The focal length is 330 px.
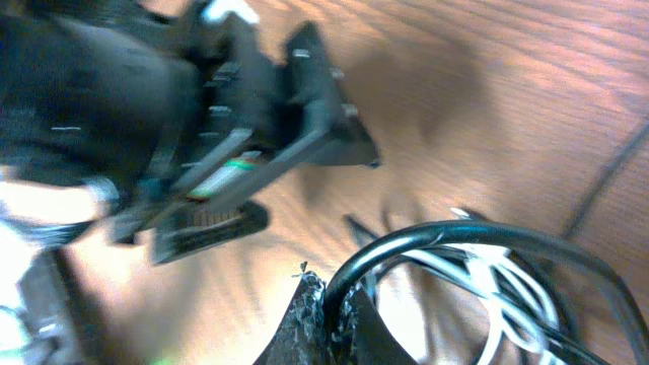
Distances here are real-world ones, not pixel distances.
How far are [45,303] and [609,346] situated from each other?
478 mm

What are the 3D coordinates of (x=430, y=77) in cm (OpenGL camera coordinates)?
(8.5, 8.1, -25.7)

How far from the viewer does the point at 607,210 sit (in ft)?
0.591

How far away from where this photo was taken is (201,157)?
0.382 feet

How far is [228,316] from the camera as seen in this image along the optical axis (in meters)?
0.269

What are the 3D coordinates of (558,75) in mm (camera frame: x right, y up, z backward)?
(156, 69, -214)

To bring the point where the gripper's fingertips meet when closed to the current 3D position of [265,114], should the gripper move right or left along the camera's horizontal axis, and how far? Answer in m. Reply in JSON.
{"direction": "left", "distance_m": 0.019}

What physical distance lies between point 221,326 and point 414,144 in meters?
0.212

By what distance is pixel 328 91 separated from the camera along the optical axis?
0.114m

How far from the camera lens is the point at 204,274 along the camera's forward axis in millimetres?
295

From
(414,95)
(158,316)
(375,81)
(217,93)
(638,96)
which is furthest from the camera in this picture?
(158,316)

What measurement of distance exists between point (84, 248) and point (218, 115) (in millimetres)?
387

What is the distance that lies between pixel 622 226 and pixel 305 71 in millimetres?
187

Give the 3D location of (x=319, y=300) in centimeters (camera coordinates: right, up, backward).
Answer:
(0.0, -2.9, -8.0)

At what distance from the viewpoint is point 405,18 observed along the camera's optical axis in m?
0.287

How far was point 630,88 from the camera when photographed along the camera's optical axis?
0.194 metres

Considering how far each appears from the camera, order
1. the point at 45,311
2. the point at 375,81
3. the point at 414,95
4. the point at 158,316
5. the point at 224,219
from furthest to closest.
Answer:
1. the point at 45,311
2. the point at 158,316
3. the point at 375,81
4. the point at 414,95
5. the point at 224,219

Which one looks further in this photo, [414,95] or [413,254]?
[414,95]

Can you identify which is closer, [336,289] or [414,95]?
[336,289]

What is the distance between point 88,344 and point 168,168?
0.969 ft

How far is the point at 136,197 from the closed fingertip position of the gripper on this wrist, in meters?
0.077

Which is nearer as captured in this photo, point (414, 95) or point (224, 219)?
point (224, 219)

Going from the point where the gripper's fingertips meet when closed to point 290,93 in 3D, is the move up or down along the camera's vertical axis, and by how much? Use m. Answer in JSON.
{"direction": "up", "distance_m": 0.068}

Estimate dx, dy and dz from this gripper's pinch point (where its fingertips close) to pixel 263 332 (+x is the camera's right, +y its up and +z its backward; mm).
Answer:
(-44, -81, -156)

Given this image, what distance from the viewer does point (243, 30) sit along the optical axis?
0.416ft

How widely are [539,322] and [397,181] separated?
0.118 m

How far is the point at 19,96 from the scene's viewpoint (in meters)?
0.087
